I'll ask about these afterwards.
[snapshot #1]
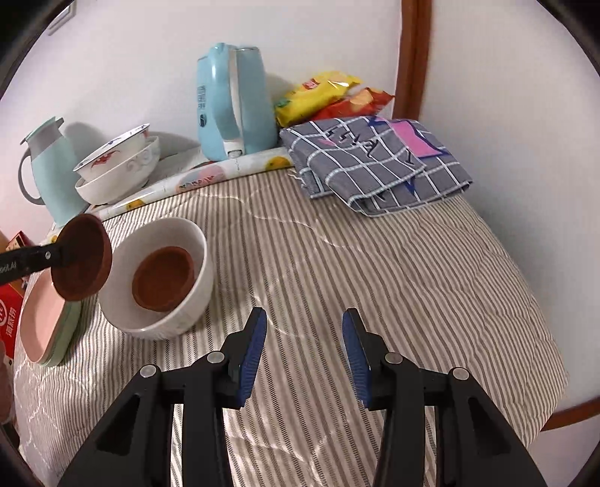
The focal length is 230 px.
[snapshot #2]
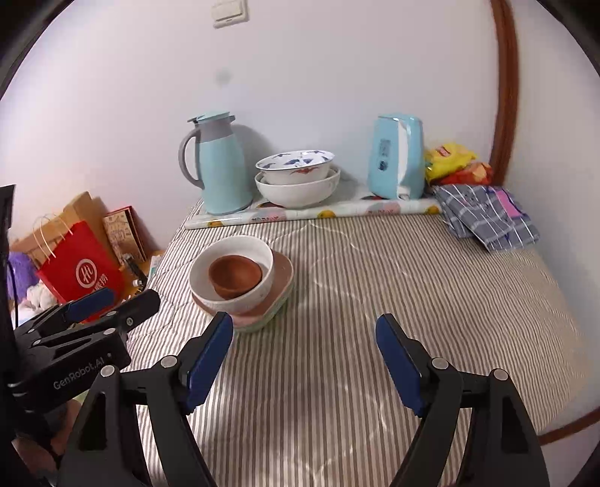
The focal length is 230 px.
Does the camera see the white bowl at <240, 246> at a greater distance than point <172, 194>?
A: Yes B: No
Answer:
B: No
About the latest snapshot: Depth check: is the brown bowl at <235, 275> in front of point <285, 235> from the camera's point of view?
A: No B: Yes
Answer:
B: Yes
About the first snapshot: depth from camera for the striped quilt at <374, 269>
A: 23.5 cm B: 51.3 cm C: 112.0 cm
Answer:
A: 23.5 cm
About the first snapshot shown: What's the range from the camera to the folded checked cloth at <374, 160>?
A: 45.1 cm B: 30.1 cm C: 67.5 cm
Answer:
B: 30.1 cm
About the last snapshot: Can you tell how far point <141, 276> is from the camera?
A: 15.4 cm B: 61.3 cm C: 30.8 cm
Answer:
B: 61.3 cm
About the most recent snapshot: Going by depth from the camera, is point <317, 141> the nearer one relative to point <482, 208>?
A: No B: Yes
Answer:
A: No
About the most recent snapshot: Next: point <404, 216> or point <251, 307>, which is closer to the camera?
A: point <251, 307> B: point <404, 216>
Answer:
A: point <251, 307>
